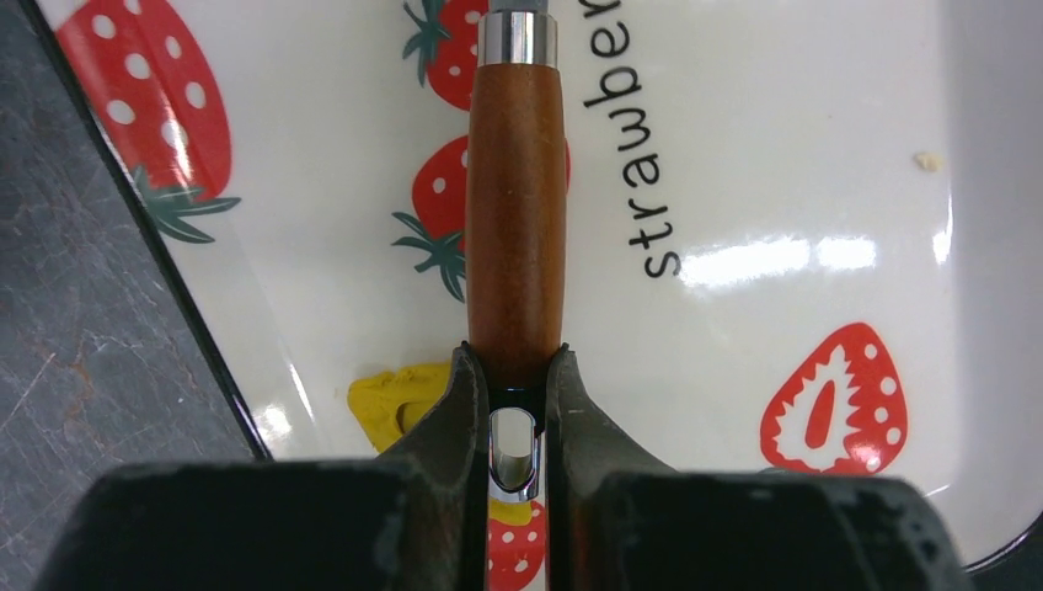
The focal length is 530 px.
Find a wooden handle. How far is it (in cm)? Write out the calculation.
Location: (515, 148)
Opposite edges: (465, 225), (565, 227)
Size in the image = sqrt((565 - 465)**2 + (227 - 225)**2) = 100 px
Actual size ~ 2.4 cm
Distance from the camera = focal length * actual size / size in the image = 530 * 2.4 / 100 = 12.7 cm
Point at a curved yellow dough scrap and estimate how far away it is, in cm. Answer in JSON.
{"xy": [392, 399], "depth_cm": 19.2}
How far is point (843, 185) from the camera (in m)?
0.156
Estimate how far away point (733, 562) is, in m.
0.030
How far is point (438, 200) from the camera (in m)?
0.173
